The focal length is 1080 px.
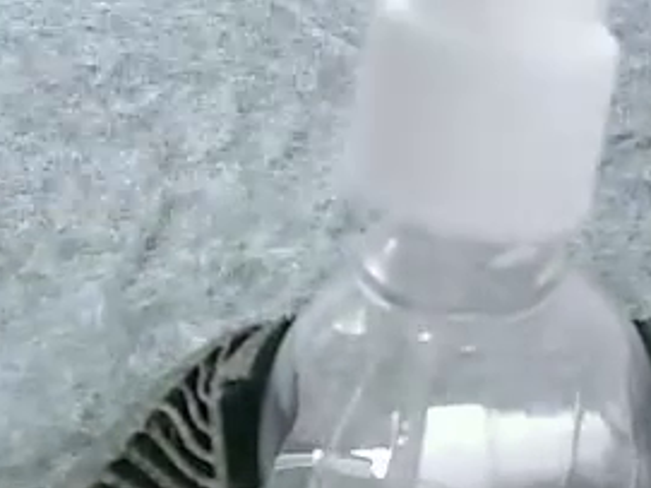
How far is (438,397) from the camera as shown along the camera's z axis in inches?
4.49

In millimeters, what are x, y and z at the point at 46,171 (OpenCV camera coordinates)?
(-72, -20, 302)

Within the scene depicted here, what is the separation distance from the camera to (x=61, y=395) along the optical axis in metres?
0.263

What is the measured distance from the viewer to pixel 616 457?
11.6cm

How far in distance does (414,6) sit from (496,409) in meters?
0.043

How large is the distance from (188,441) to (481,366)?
30mm

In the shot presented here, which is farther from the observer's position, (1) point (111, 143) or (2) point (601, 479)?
(1) point (111, 143)

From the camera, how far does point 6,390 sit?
0.868 ft

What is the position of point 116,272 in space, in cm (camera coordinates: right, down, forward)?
(-5.1, 0.7, 28.3)

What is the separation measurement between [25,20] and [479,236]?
25.9 cm

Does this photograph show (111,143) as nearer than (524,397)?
No

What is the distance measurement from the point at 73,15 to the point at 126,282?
99 mm

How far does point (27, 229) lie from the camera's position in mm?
292

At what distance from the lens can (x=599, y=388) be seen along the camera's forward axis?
116 mm

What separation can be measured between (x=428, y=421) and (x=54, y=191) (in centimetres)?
20.3

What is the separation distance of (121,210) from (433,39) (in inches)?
7.94

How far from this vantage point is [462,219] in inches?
4.21

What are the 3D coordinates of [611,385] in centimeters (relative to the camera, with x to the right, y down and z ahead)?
(3.1, 1.6, 11.6)

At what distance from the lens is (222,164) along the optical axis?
0.301 meters

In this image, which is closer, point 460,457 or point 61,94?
point 460,457

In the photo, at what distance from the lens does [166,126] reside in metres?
0.310
